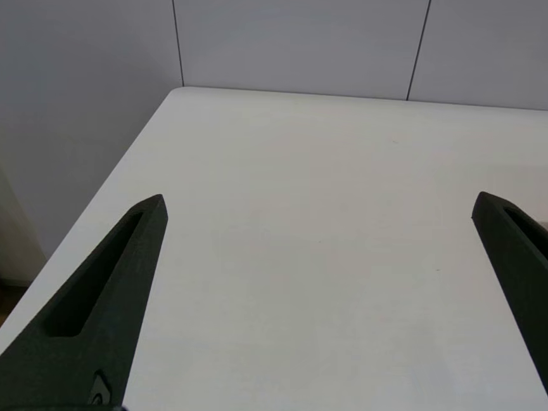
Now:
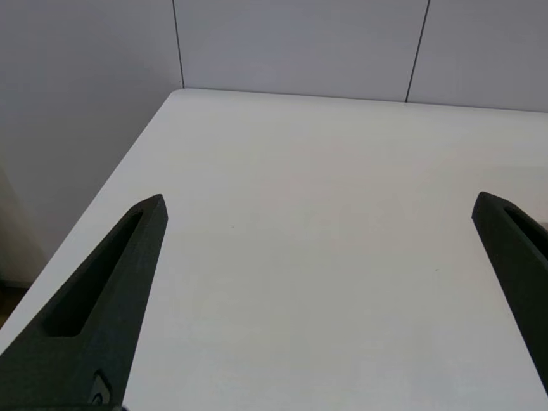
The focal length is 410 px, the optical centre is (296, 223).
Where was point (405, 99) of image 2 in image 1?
[406, 97]
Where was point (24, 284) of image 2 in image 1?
[23, 283]
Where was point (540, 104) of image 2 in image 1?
[541, 103]
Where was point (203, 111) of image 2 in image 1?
[203, 109]
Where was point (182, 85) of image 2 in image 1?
[182, 83]
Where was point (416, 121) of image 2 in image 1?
[417, 120]
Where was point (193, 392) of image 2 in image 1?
[193, 393]
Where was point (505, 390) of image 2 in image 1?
[508, 391]
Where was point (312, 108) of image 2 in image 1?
[312, 107]
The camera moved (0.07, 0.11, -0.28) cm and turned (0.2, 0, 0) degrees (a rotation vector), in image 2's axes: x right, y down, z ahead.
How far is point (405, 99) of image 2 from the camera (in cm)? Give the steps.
Same point in image 1: (406, 97)
Lens distortion: small
With the camera's turn undone = (406, 97) rotated by (-0.2, 0, 0) degrees = (406, 99)
Disparity in x = 406 - 405 = 1 px, too small to triangulate
Depth ≈ 72.0 cm
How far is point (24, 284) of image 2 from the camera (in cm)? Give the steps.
Same point in image 1: (23, 283)
Lens distortion: small
With the camera's turn undone = (23, 283) rotated by (-0.2, 0, 0) degrees = (23, 284)
Disparity in x = 23 - 24 = -1 px, too small to triangulate
Depth ≈ 112.1 cm
